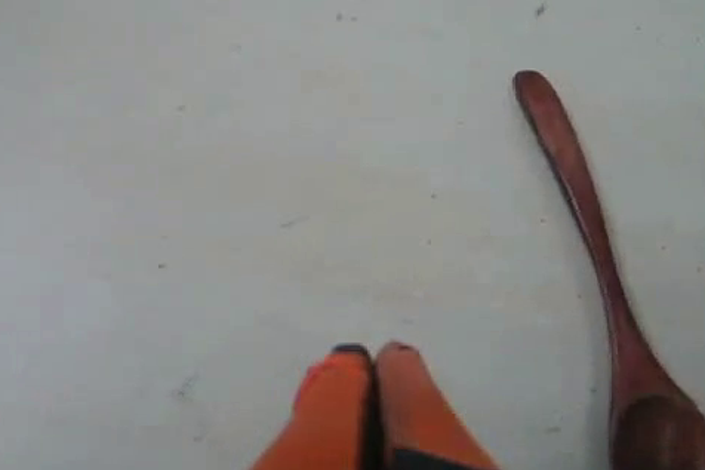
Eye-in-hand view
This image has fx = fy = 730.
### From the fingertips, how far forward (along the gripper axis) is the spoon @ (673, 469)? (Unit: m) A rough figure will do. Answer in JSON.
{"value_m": 0.09}

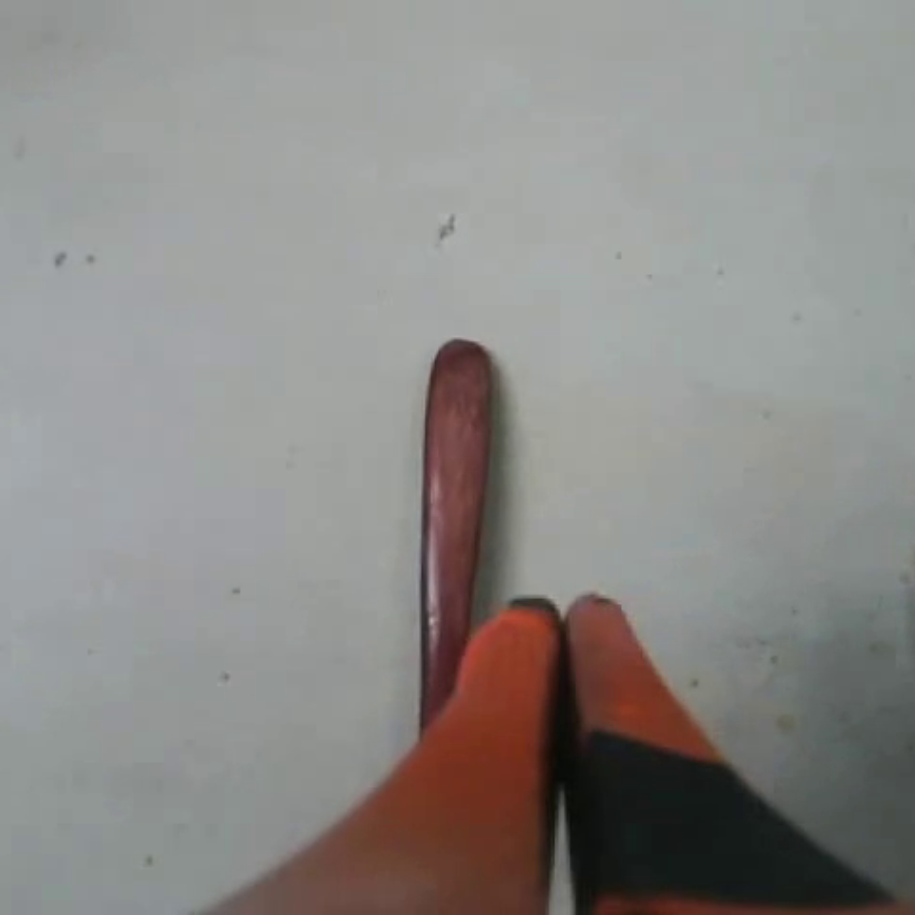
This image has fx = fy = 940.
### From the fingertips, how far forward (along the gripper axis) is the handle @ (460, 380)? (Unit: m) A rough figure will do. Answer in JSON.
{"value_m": 0.10}

